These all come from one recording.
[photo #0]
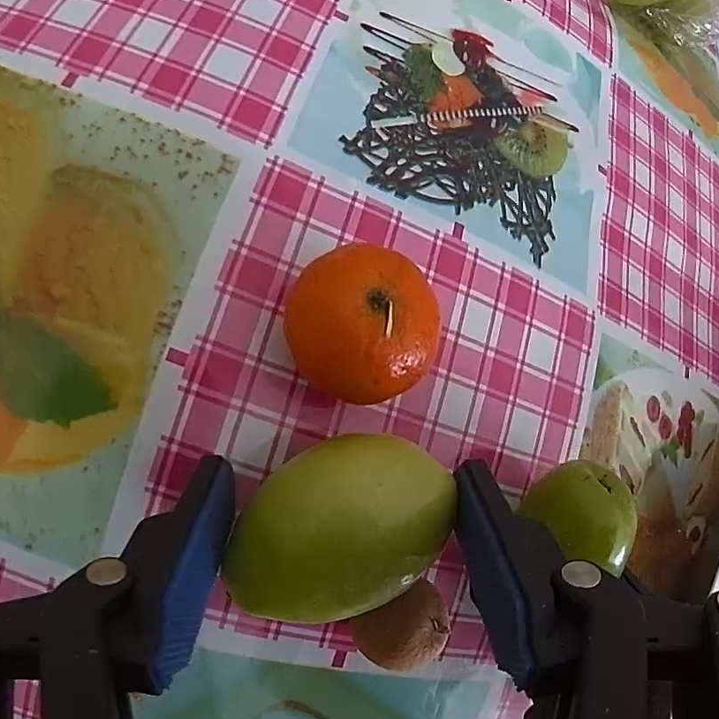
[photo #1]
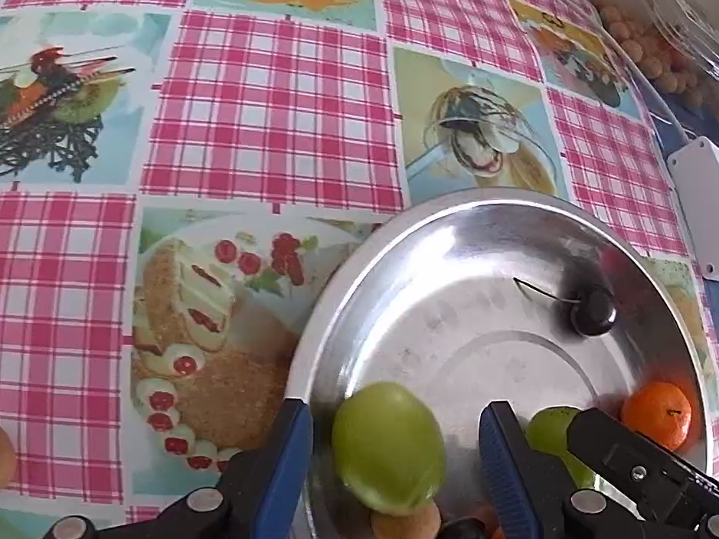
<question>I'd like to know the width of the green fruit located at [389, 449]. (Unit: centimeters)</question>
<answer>4</answer>
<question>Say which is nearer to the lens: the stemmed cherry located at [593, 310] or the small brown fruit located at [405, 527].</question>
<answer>small brown fruit</answer>
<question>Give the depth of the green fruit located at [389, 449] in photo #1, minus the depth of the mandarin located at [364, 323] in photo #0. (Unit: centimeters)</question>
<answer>2</answer>
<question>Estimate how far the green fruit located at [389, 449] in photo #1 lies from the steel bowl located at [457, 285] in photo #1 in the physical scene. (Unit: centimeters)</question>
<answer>10</answer>
